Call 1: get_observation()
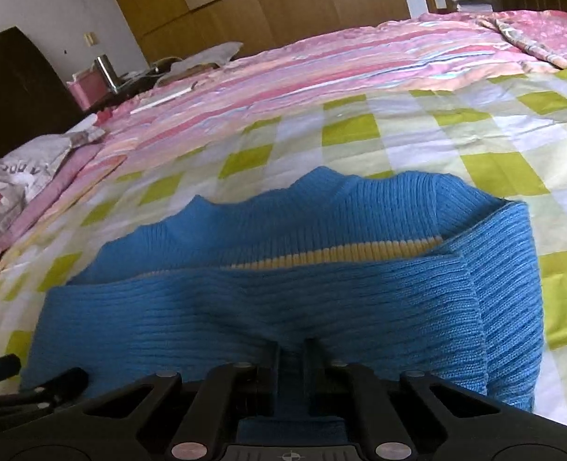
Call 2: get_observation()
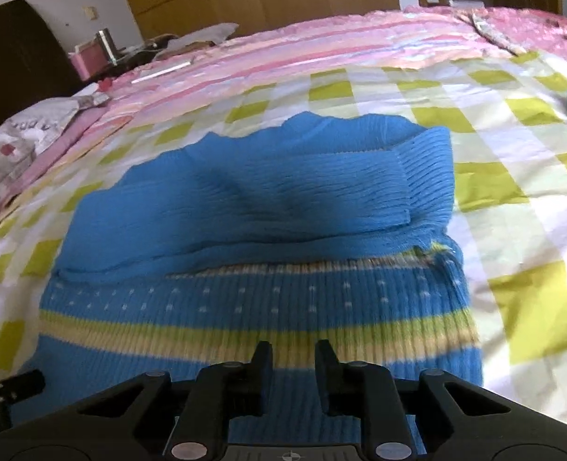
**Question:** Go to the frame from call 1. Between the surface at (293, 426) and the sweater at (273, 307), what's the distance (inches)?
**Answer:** 2.5 inches.

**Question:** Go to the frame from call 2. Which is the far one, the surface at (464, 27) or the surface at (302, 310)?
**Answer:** The surface at (464, 27).

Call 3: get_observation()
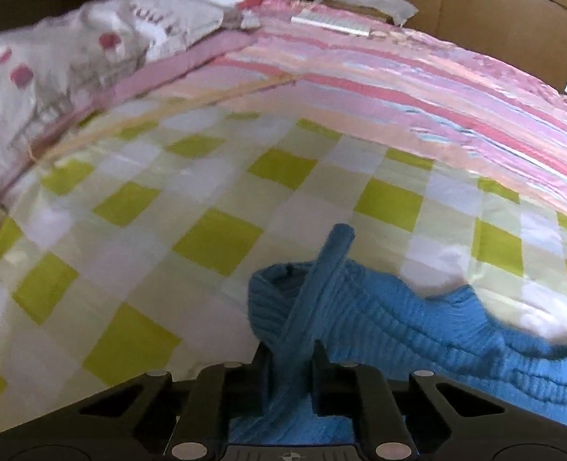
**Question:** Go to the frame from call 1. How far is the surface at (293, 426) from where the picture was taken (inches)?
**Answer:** 4.8 inches.

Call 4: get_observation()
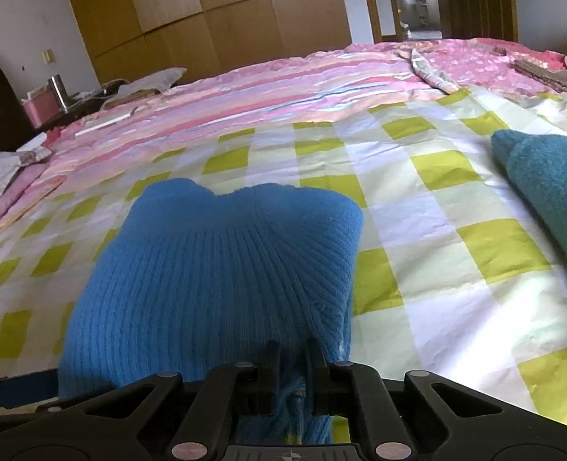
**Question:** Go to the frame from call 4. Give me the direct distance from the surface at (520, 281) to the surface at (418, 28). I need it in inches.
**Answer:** 208.4 inches.

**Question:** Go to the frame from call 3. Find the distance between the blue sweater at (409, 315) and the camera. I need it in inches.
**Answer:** 8.3 inches.

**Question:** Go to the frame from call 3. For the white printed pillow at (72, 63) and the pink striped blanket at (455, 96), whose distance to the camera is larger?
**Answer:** The pink striped blanket.

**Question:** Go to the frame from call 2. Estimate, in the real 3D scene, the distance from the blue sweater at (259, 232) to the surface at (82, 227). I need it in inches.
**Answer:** 8.3 inches.

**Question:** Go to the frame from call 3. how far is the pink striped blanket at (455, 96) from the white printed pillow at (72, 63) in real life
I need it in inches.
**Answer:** 25.6 inches.

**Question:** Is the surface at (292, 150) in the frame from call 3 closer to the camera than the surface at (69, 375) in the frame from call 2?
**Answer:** No.

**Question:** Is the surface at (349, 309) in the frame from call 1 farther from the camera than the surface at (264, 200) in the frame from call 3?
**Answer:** No.

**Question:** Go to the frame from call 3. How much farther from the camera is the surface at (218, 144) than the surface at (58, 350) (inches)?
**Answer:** 7.1 inches.

